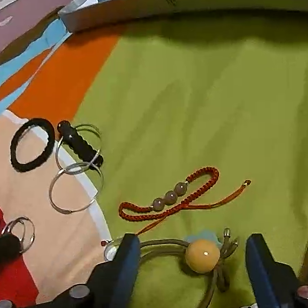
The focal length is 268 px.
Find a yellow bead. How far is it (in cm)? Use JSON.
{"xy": [202, 256], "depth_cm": 12.8}
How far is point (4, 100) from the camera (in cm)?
35.6
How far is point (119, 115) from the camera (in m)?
0.208
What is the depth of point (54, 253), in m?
0.147
